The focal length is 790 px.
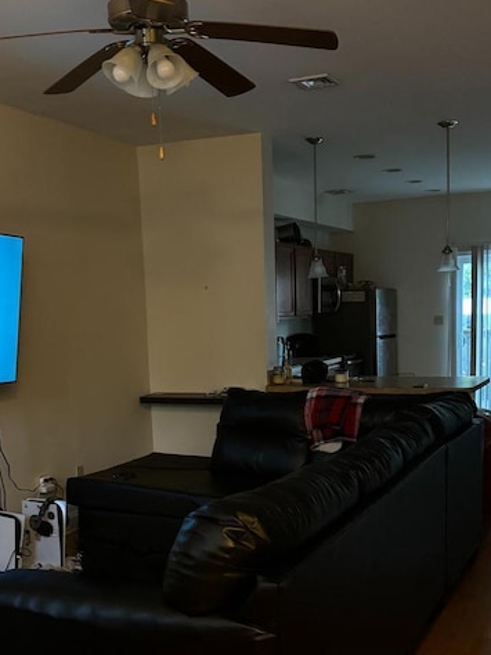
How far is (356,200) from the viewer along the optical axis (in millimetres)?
9480

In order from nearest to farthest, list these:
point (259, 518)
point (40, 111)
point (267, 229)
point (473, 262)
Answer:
point (259, 518) < point (40, 111) < point (267, 229) < point (473, 262)

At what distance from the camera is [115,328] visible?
18.5ft

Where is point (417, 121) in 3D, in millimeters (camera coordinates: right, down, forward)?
(1136, -1352, 5401)

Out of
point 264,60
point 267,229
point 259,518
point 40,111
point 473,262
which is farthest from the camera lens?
point 473,262

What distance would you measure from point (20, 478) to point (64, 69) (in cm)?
230

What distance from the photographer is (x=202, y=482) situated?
4161 mm

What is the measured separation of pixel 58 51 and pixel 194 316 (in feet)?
8.16

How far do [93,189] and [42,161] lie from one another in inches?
21.5

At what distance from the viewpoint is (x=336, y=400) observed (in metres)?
4.50

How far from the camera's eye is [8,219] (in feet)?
15.3

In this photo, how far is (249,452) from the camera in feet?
14.5

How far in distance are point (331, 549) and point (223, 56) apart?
2.63 metres

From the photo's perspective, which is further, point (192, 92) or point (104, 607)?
point (192, 92)

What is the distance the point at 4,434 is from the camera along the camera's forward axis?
179 inches

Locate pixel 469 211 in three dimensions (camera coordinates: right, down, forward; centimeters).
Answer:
(255, -130, 917)

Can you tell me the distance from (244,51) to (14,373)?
210 centimetres

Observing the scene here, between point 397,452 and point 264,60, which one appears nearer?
point 397,452

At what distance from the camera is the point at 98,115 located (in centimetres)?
498

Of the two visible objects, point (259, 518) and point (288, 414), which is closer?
point (259, 518)

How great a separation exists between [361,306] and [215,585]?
6.99 m

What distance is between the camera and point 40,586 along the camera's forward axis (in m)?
2.01

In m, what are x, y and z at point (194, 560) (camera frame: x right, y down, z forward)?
(-0.12, 0.54, 1.78)
